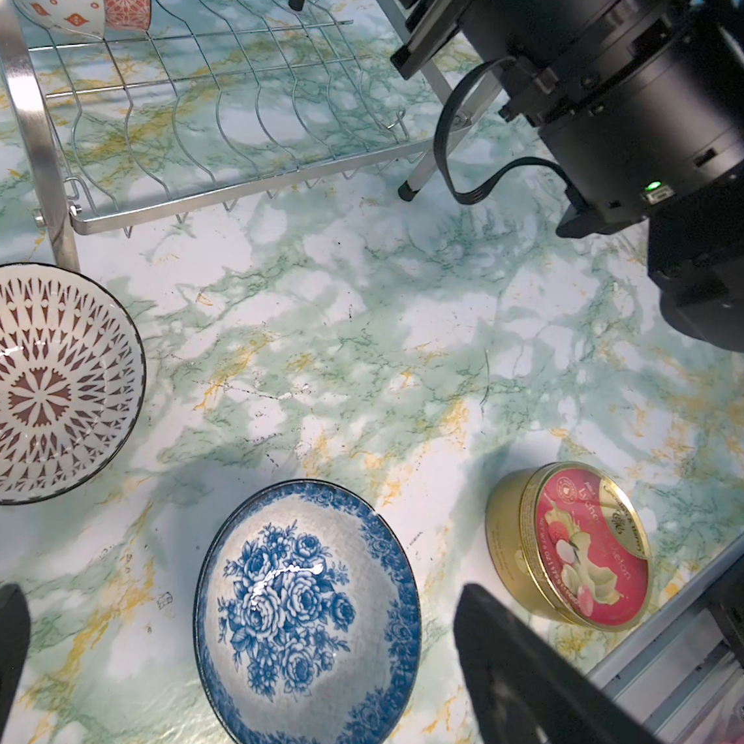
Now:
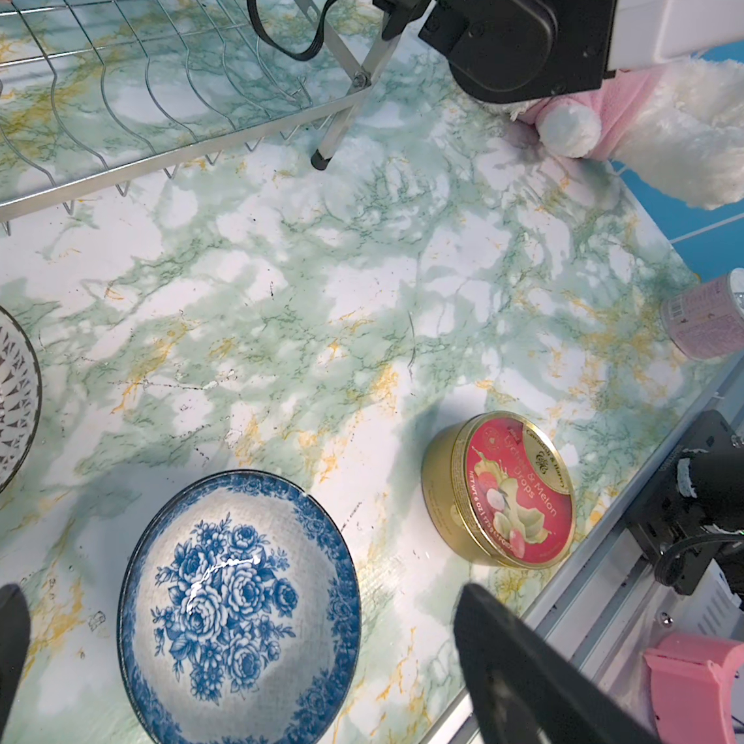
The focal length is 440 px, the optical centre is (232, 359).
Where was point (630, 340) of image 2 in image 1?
[725, 408]
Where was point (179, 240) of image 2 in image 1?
[267, 256]
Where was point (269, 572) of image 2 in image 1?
[328, 584]
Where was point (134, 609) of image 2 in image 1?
[207, 594]
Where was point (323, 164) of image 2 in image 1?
[410, 195]
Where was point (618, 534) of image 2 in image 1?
[696, 613]
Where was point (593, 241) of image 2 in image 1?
hidden
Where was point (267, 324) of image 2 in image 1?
[343, 344]
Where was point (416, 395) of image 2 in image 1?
[486, 433]
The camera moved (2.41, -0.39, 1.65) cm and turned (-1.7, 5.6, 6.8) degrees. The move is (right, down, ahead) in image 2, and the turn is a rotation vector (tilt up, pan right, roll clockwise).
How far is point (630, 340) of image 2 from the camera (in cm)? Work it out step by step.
In image 1: (725, 408)
Lens distortion: small
With the camera's turn undone = (725, 408) rotated by (1.7, -5.6, -6.8) degrees = (638, 340)
Shift in x = 638 - 630 = 8 px, too small to triangulate
Estimated depth ≈ 46.2 cm
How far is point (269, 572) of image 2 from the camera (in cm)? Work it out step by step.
In image 1: (328, 584)
Lens distortion: small, but non-square pixels can throw off triangulation
Estimated depth ≈ 25.6 cm
